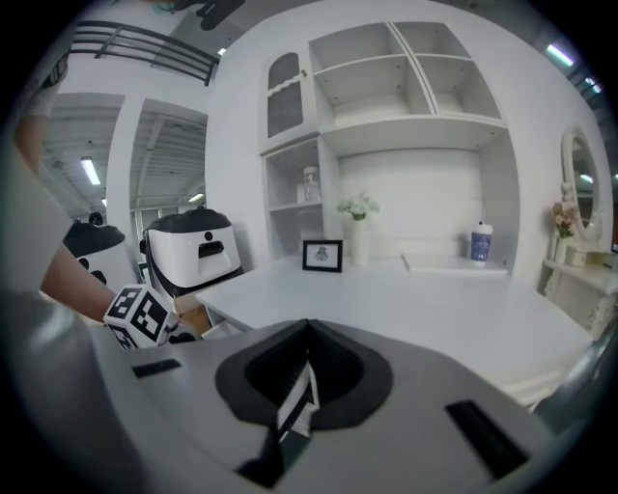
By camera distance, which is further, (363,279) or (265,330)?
(363,279)

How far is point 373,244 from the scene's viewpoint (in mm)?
674

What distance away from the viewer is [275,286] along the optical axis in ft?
1.385

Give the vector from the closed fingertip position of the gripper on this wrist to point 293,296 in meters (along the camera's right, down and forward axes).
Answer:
(-0.037, 0.072, 0.248)

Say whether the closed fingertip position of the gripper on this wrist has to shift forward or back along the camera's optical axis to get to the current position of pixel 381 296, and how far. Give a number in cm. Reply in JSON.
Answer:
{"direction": "forward", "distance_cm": 21.0}

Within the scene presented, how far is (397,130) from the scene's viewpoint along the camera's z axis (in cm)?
38.9

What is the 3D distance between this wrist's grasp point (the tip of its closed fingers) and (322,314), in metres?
0.192

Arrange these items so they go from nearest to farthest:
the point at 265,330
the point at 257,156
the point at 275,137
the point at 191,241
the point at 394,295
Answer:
the point at 265,330, the point at 394,295, the point at 275,137, the point at 191,241, the point at 257,156

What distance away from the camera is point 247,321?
10.18 inches

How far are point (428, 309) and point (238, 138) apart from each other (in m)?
1.491

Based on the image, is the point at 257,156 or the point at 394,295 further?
the point at 257,156

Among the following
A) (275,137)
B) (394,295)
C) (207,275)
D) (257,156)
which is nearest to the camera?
(394,295)

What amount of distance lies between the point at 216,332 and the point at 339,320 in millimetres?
411

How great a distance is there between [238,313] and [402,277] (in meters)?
0.461

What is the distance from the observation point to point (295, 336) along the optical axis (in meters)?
0.088

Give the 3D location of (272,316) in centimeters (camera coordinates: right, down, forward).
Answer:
(-7.7, 14.2, 27.4)

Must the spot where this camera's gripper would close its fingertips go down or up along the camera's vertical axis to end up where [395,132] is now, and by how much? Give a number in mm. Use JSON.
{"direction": "up", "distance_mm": 475}

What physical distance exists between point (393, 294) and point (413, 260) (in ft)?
0.962

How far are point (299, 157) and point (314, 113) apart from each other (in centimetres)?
21.3

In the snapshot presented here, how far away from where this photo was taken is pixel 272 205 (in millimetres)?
648

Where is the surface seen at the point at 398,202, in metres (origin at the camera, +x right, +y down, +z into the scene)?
(0.402, -0.207, 0.591)

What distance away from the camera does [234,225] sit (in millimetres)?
1155

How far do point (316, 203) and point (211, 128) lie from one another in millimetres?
1650

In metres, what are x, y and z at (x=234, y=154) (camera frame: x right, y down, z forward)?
(-0.630, -0.764, 0.997)

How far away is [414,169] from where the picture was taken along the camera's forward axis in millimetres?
525

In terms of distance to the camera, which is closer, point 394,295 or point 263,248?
point 394,295

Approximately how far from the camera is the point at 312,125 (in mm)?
440
